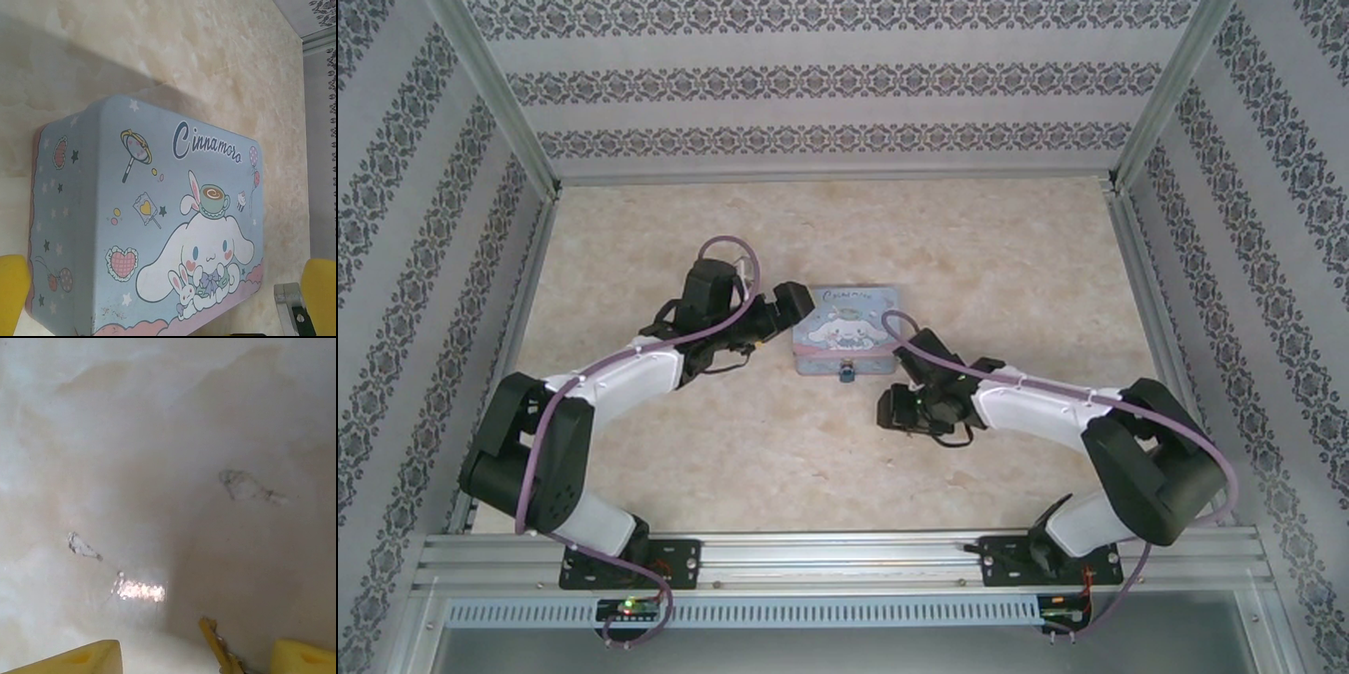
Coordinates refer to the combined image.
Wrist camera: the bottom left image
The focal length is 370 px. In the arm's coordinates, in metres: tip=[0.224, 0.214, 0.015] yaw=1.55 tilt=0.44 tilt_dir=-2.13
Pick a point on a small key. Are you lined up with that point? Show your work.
Small key: at (223, 653)
Where the gripper would land: (205, 644)
Offset right in the image: about 0.005 m
Offset up in the image: about -0.002 m
Image right, in the arm's axes = (cos(yaw), sin(yaw)) = (cos(1.55), sin(1.55)) = (0.021, 1.000)
Image up, in the arm's axes = (-sin(yaw), cos(yaw)) = (-1.000, 0.021)
Move = offset right * image right + offset up * image up = 0.005 * (0.021, 1.000) + (-0.002) * (-1.000, 0.021) = (0.002, 0.005) m
Goal = tip + move = (0.224, 0.214) + (0.002, 0.005) = (0.226, 0.219) m
Distance to move = sqrt(0.002^2 + 0.005^2) = 0.005 m
Lined up (within 0.02 m)? 0.005 < 0.02, so yes
